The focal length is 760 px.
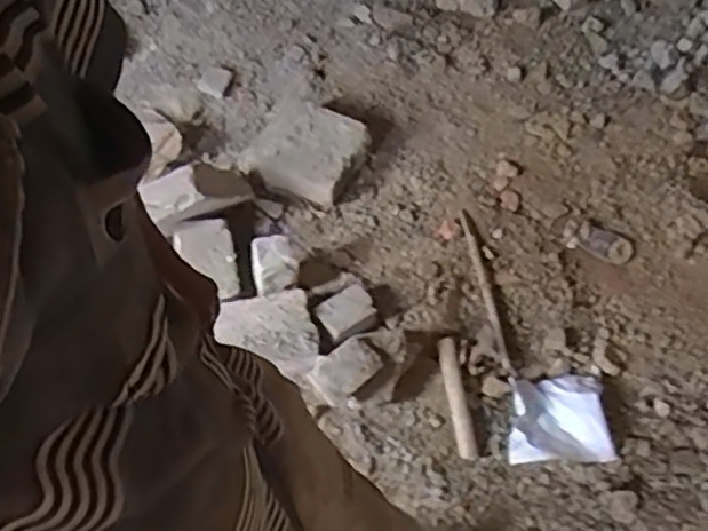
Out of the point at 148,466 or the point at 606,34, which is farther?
the point at 606,34

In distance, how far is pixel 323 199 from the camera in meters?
1.53

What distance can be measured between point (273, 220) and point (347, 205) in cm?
15.7

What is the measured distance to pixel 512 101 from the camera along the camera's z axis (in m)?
1.74

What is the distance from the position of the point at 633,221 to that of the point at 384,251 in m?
0.53

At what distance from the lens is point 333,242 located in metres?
1.54

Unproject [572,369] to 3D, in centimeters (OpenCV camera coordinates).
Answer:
(40.7, 19.3, 140.6)

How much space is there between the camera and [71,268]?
27.7cm

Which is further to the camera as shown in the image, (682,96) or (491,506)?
(682,96)

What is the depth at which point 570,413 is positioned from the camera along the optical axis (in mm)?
1336

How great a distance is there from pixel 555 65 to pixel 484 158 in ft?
1.11

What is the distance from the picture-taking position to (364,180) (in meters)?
1.62

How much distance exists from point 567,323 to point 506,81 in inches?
24.41

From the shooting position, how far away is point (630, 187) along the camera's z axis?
5.271 ft

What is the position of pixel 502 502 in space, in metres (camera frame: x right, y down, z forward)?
(0.252, 0.403, 1.283)

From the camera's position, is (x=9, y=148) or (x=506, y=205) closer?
(x=9, y=148)

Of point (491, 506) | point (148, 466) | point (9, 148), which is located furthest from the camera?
point (491, 506)

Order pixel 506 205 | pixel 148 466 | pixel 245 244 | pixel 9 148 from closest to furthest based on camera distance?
pixel 9 148
pixel 148 466
pixel 245 244
pixel 506 205

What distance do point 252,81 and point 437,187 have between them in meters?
0.49

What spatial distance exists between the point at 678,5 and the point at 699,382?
0.99 m

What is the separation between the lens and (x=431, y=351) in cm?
140.3

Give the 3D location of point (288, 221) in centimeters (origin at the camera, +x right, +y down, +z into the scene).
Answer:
(-13.3, -9.0, 155.3)

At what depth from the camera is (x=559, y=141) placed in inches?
65.99
